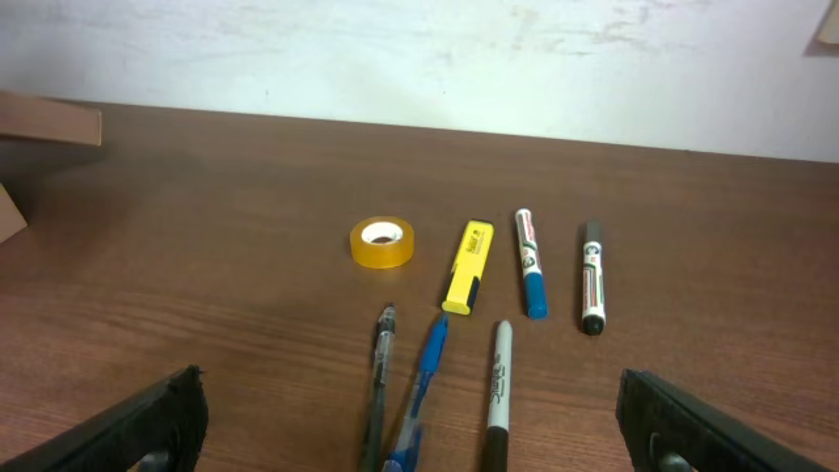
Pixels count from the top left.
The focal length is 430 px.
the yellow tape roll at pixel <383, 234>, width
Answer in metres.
Somewhere near 0.055 metres.
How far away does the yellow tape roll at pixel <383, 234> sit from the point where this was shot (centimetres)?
38.3 centimetres, roughly.
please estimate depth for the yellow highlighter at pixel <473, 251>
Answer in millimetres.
Somewhere near 367 millimetres.
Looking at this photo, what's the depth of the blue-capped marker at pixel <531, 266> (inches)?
Depth: 13.7 inches.
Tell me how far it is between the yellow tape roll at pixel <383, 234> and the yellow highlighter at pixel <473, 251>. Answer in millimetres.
Just about 82 millimetres.
